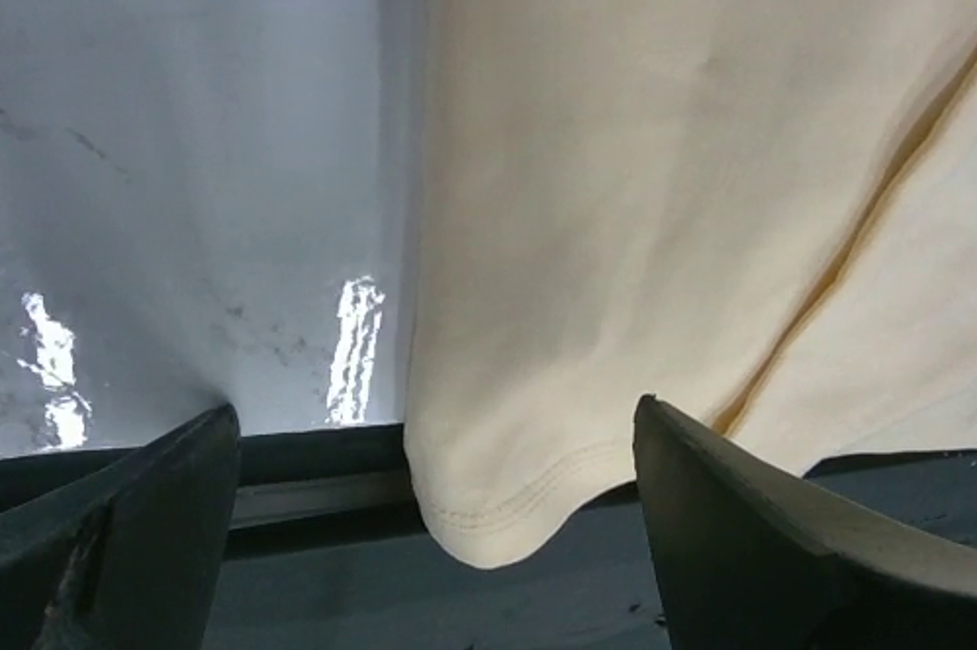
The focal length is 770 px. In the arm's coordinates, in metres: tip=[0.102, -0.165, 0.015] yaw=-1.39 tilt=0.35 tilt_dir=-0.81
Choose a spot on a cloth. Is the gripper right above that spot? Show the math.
Cloth: at (699, 59)
Where the gripper would land: (418, 392)
Gap right in the image ≈ 0.049 m
Gap up in the image ≈ 0.063 m
Image right, in the arm's axes = (cos(yaw), sin(yaw)) = (cos(-1.39), sin(-1.39)) = (0.180, -0.984)
Image up, in the arm's axes = (-sin(yaw), cos(yaw)) = (0.984, 0.180)
Move = gap right × image right + gap up × image up = 0.049 × (0.180, -0.984) + 0.063 × (0.984, 0.180) = (0.071, -0.037) m
Goal = tip + move = (0.102, -0.165) + (0.071, -0.037) = (0.173, -0.202) m
Distance to move = √(0.071² + (-0.037)²) = 0.080 m
Lined up (within 0.02 m)? 0.080 ≥ 0.02, so no
